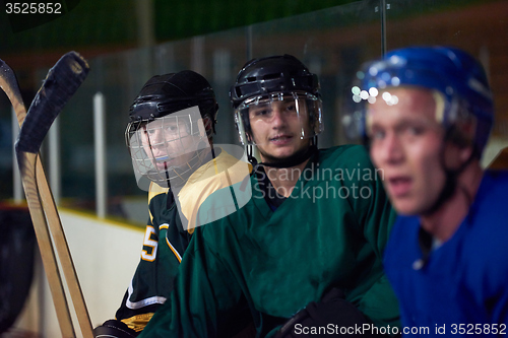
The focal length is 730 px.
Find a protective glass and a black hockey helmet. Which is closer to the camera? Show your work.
Protective glass: pixel (280, 113), depth ≈ 180.7 cm
Black hockey helmet: pixel (166, 130), depth ≈ 207.6 cm
Compare the depths: 180.7 < 207.6
Closer: protective glass
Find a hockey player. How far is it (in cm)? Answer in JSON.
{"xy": [171, 184], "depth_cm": 210.5}
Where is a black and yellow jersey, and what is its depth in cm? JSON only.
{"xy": [173, 234], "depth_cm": 204.0}
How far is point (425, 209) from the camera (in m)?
1.346
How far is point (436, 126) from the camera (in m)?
1.318
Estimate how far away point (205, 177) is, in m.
2.009
